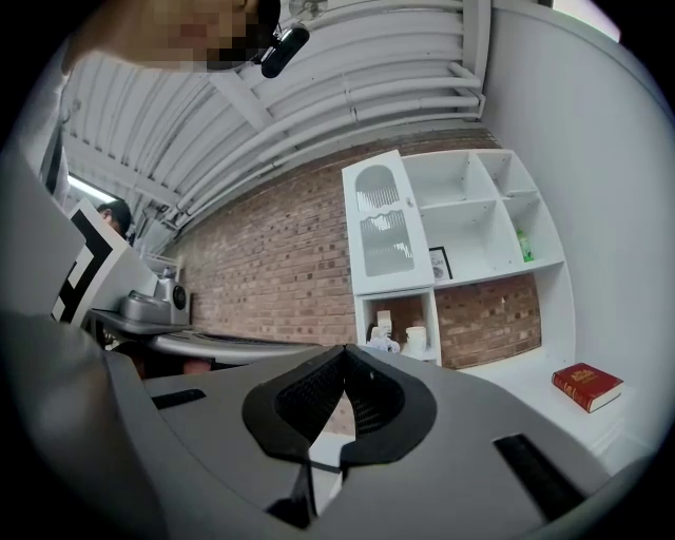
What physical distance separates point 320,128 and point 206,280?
6.382 ft

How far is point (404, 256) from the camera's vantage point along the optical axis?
573 mm

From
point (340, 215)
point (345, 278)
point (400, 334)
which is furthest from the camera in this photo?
point (340, 215)

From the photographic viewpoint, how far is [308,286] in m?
1.051

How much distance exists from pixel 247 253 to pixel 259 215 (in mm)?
387

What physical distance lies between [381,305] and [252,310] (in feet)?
3.307

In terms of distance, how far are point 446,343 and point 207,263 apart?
7.828 ft

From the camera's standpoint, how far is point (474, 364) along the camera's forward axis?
62.4 cm

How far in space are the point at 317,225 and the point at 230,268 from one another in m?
1.010

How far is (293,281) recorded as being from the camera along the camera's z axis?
109.8cm

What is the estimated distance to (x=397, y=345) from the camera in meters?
0.478

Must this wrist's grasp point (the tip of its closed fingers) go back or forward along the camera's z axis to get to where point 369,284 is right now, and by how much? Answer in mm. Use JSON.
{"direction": "forward", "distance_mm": 489}

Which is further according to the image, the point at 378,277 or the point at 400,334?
the point at 400,334

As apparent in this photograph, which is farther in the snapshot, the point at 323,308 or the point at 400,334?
the point at 323,308

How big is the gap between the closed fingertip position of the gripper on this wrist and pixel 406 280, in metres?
0.503

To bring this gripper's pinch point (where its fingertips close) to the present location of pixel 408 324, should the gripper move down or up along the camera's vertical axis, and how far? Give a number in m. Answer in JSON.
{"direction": "down", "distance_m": 0.252}

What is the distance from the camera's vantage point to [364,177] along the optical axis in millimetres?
717

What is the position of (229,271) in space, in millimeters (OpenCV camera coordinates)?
(-1117, 37, 1376)

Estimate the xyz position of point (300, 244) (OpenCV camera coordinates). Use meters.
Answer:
(-0.317, -0.176, 1.151)

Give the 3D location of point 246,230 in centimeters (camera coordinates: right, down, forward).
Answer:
(-95.8, -37.2, 141.8)

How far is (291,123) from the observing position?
937 millimetres

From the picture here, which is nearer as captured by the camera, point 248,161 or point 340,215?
point 340,215

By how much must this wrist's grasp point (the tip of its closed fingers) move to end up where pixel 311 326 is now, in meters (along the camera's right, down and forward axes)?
(-0.193, 0.325, 0.874)

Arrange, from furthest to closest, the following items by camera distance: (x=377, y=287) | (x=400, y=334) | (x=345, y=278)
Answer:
(x=345, y=278) > (x=400, y=334) > (x=377, y=287)

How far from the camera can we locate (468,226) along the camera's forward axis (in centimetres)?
72.0

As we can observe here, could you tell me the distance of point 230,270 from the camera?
1375mm

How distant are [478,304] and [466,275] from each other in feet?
0.616
